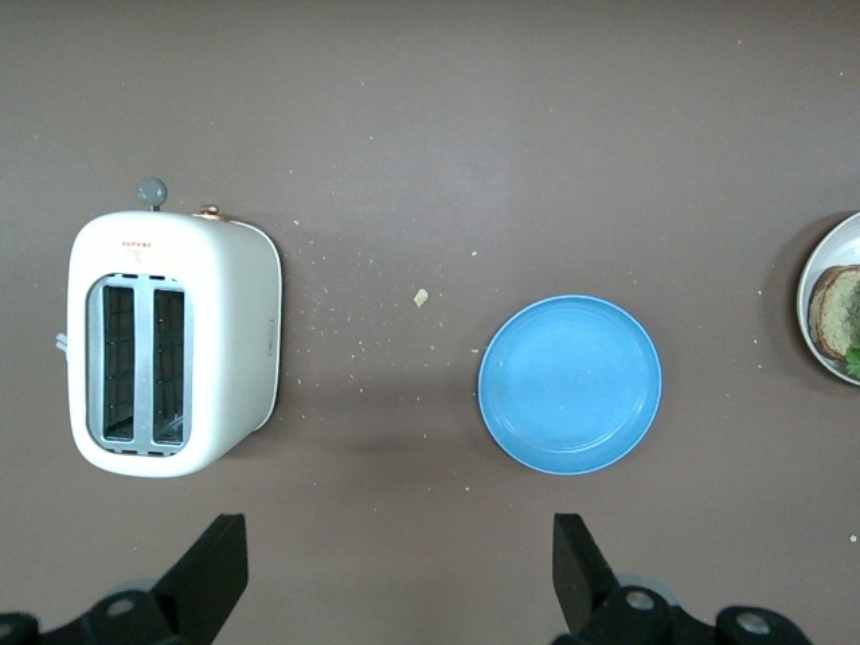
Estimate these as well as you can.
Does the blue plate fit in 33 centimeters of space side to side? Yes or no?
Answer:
Yes.
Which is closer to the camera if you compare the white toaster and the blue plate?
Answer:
The white toaster.
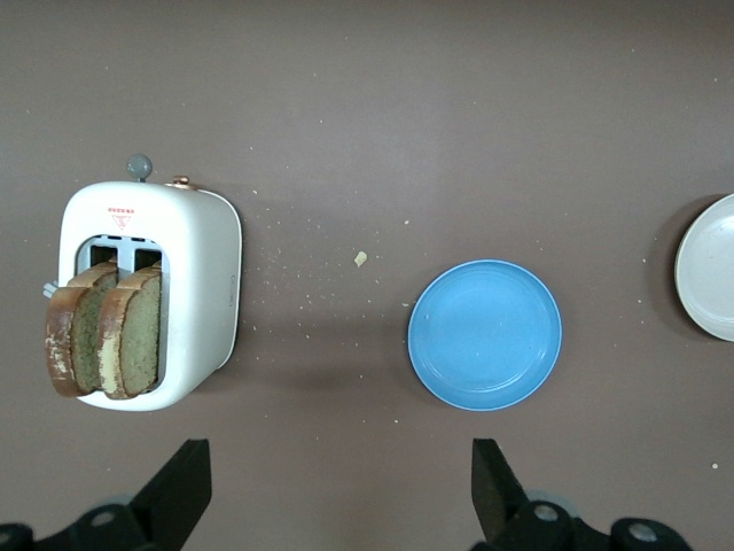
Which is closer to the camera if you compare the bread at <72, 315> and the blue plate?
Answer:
The bread.
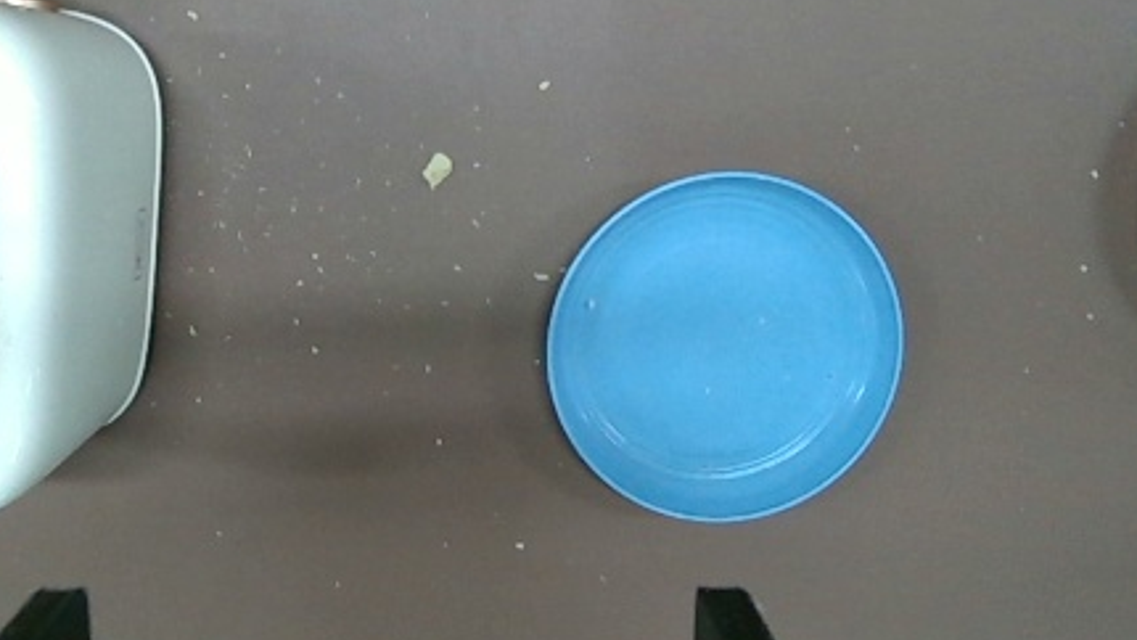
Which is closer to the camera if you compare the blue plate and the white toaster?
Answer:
The white toaster.
